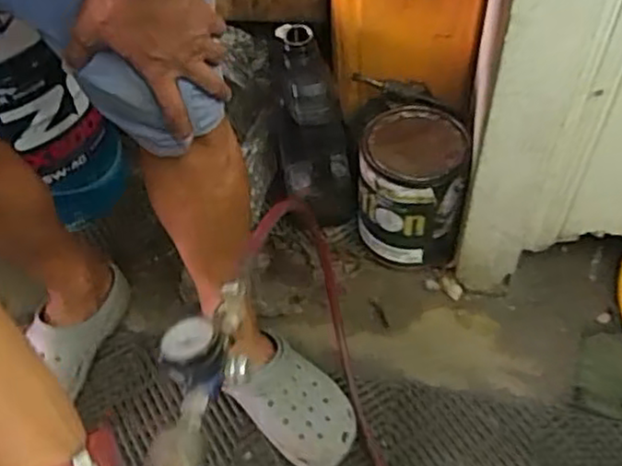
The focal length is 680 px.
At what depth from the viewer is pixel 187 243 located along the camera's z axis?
0.818m

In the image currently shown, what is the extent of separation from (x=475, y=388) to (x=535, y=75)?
474 millimetres

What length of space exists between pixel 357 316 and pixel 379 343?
0.190ft

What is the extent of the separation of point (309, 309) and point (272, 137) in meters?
0.336

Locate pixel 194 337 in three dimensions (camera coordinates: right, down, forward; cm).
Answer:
(-7.4, 6.7, 43.3)

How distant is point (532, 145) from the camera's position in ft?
2.699

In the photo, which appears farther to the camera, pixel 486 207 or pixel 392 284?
pixel 392 284

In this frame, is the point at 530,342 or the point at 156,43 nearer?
the point at 156,43

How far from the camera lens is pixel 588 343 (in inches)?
40.16

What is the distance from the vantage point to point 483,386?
0.992 metres

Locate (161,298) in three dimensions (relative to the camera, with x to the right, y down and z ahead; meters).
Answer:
(-0.242, 0.107, 1.097)

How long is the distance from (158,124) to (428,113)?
495mm

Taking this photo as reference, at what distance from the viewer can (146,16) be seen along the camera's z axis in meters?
0.558

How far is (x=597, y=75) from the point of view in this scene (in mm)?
751

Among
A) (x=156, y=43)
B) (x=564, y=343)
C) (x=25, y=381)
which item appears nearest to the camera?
(x=25, y=381)

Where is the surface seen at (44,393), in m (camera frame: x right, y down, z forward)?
(-0.125, 0.076, 0.319)

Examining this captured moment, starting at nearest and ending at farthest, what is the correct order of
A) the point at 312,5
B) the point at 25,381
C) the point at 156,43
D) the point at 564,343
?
1. the point at 25,381
2. the point at 156,43
3. the point at 564,343
4. the point at 312,5

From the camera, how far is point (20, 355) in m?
0.317

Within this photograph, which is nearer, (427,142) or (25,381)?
(25,381)

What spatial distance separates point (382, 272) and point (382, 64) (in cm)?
33.7

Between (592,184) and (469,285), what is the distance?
25.4 centimetres

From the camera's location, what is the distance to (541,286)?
108.7 centimetres

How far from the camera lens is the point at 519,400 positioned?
96.9 cm
